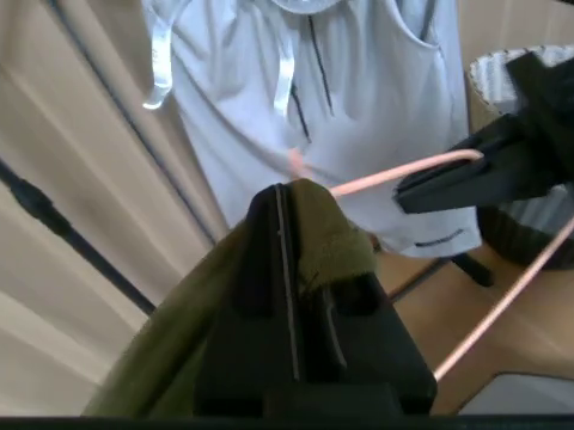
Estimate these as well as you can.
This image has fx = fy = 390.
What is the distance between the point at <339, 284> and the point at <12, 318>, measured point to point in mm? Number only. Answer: 950
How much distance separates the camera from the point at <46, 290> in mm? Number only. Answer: 801
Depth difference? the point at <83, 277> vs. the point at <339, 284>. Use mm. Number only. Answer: 801
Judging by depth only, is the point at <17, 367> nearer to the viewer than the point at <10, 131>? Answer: no
